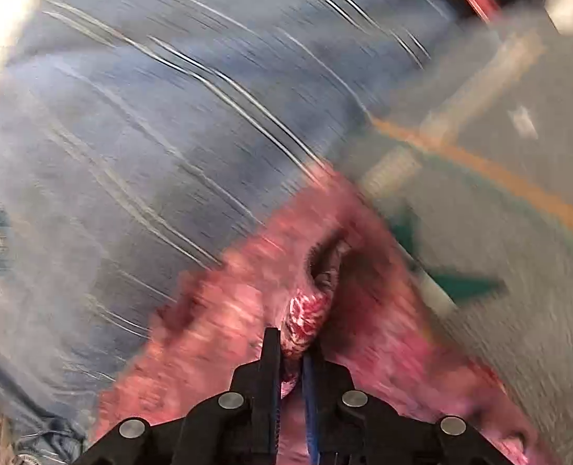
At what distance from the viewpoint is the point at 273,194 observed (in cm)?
30.7

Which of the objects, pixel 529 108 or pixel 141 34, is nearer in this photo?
pixel 529 108

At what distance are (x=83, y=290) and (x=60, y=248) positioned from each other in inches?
2.46

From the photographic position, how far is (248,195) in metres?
0.306

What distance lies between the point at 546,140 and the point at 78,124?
1.203ft

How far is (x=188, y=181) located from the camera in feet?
0.964

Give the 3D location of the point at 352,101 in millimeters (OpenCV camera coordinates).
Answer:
(60, -120, 272)

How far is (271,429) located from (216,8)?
0.959 feet

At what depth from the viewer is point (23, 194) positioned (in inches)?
10.36

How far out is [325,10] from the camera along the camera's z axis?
9.12 inches

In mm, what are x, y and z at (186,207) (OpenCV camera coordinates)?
(-99, -26, 305)

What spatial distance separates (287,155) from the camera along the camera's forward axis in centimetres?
29.1

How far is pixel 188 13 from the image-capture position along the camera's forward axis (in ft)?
0.725

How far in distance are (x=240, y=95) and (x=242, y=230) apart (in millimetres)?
133

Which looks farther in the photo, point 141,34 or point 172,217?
point 172,217

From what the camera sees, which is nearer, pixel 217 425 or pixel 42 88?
pixel 217 425

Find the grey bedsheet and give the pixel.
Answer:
(568, 261)

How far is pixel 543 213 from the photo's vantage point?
0.112m
